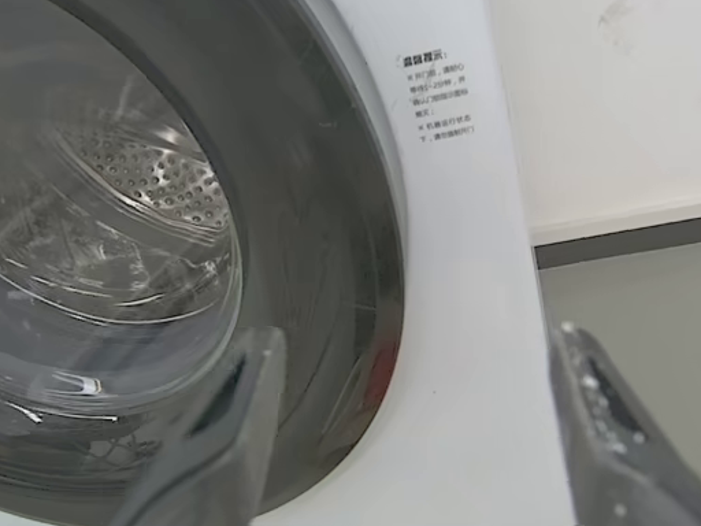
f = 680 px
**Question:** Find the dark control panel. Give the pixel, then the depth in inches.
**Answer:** I can't tell, because I don't see any dark control panel.

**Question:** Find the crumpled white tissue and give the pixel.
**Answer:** No crumpled white tissue in view, so I can't say.

**Question:** Find the door-side label. Give the pixel, then the depth in inches.
**Answer:** <434, 97>, 14 in

